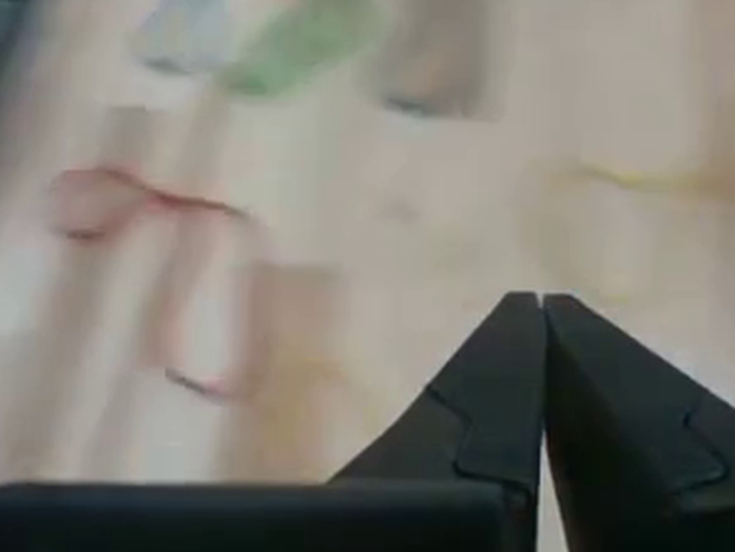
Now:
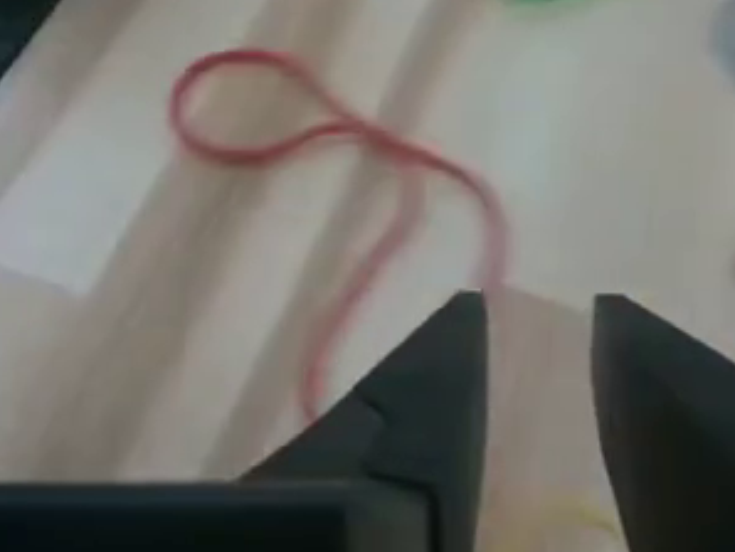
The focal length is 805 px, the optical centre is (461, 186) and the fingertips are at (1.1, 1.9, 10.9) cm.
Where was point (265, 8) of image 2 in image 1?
[90, 140]
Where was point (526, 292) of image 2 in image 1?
[284, 264]
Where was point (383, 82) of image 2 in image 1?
[174, 167]
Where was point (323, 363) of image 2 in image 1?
[168, 337]
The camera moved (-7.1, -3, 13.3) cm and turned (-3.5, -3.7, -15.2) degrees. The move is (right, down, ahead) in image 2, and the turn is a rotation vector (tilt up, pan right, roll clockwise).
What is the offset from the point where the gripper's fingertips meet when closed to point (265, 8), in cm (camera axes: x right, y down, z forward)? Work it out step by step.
Match in image 1: (90, 140)
Lens distortion: small
Without the rotation = (90, 140) rotated by (3.5, 3.7, 15.2) degrees = (179, 5)
Parallax in x = 179 - 265 = -86 px
Pixels from centre = 179 - 461 = -282 px
Depth = (focal length * move right - pixels from centre * move ahead) / parallax = (805 * (-7.1) - (-282) * 13.3) / (-86) = (-5715.5 - (-3750.6)) / (-86) = -1964.9 / (-86) = 22.8 cm
Right of the camera = (x - centre x) * depth / focal length = (265 - 461) * 22.8 / 805 = -5.6 cm
Down from the camera = (y - centre y) * depth / focal length = (8 - 186) * 22.8 / 805 = -5.0 cm
From the fingertips = (right, down, depth) - fingertips = (-5.6, -5.0, 22.8) - (1.1, 1.9, 10.9) = (-6.7, -6.9, 11.9) cm
If I closed now, would that point be between the fingertips? no
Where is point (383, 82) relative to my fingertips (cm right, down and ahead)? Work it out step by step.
Match in image 1: (174, 167)
Lens distortion: small
Without the rotation = (174, 167) rotated by (3.5, 3.7, 15.2) degrees = (250, 52)
Parallax in x = 250 - 383 = -133 px
Pixels from centre = 250 - 461 = -211 px
Depth = (focal length * move right - pixels from centre * move ahead) / parallax = (805 * (-7.1) - (-211) * 13.3) / (-133) = (-5715.5 - (-2806.3)) / (-133) = -2909.2 / (-133) = 21.9 cm
Right of the camera = (x - centre x) * depth / focal length = (383 - 461) * 21.9 / 805 = -2.1 cm
Down from the camera = (y - centre y) * depth / focal length = (82 - 186) * 21.9 / 805 = -2.8 cm
From the fingertips = (right, down, depth) - fingertips = (-2.1, -2.8, 21.9) - (1.1, 1.9, 10.9) = (-3.2, -4.7, 11.0) cm
If I closed now, would that point be between the fingertips? no
